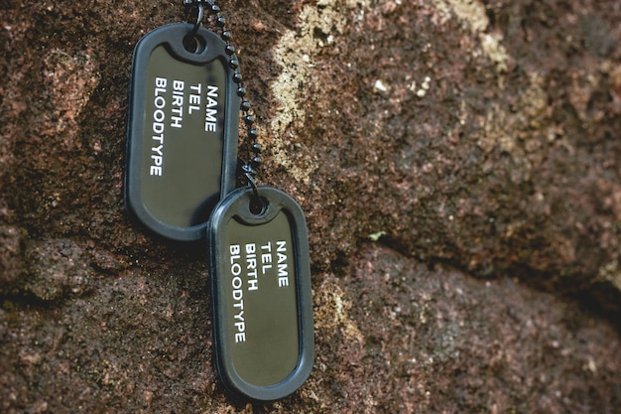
Prompt: The military dog tag at x=181, y=130 less wide than 1.1 cm? Return a boolean.
Response: False

Prompt: How much jaw opening does the black rubber tag edge at x=139, y=126 require? Answer in a sentence.
Response: The width across the black rubber tag edge at x=139, y=126 works out to 2.7 cm.

Prompt: The black rubber tag edge at x=139, y=126 length? Answer in a sentence.
Response: The longest measurement of the black rubber tag edge at x=139, y=126 is around 5.2 cm.

Prompt: What's your best estimate of how long the military dog tag at x=181, y=130 is? Answer in a sentence.
Response: The estimated length of the military dog tag at x=181, y=130 is 5.2 cm.

